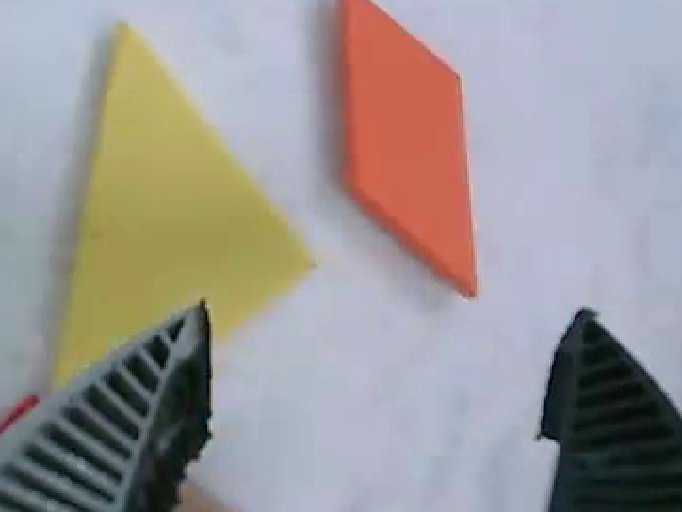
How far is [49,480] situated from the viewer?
8.9 cm

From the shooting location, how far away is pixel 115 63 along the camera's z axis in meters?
0.168

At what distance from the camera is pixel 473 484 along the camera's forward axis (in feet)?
0.572

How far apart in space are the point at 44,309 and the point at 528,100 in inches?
4.36

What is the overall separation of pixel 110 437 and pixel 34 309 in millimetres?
78

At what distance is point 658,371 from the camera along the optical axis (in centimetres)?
18.3

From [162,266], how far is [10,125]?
0.045 m

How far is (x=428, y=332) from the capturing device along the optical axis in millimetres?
177

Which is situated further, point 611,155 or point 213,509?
point 611,155

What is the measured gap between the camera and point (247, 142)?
176mm

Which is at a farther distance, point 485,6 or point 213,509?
point 485,6

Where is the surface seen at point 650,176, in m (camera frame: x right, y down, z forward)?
(0.066, -0.017, 0.188)

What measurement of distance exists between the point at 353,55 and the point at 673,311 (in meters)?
0.084

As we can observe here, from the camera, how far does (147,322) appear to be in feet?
0.527

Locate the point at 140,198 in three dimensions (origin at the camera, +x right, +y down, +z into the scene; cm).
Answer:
(-3.9, -1.1, 16.4)

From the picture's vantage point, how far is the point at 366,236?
6.98 inches

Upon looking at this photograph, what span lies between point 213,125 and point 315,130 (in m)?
0.022

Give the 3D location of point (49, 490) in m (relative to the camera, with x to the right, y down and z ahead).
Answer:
(-0.030, 0.024, 0.089)

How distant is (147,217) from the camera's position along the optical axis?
16.3 cm

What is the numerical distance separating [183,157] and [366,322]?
0.050 meters
